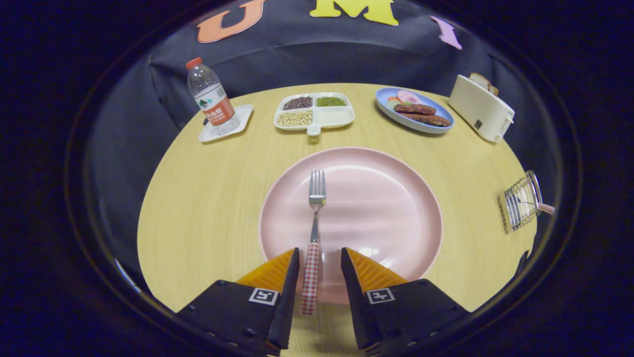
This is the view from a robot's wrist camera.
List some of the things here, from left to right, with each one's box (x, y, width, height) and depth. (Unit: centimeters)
1. pink plate: [259, 147, 183, 157], 18.4 cm
2. white divided tray: [273, 92, 82, 44], 28.8 cm
3. fork with checkered handle: [300, 170, 26, 145], 19.6 cm
4. blue oval plate: [376, 87, 78, 47], 34.0 cm
5. grilled sausage: [394, 104, 42, 11], 26.1 cm
6. grilled sausage: [400, 113, 51, 14], 24.8 cm

